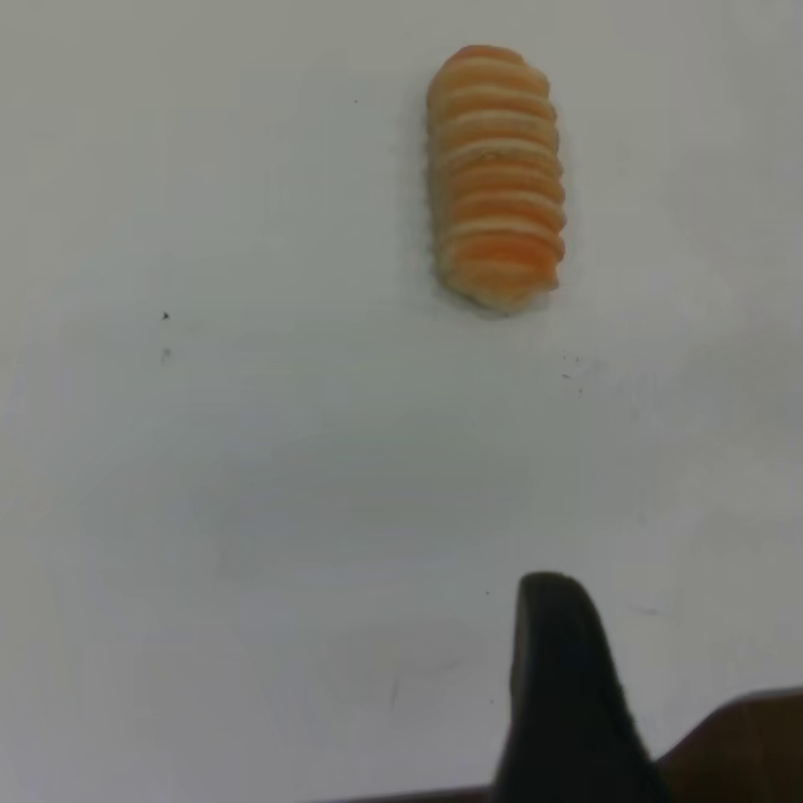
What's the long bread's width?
2.6 inches
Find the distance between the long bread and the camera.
18.7 inches
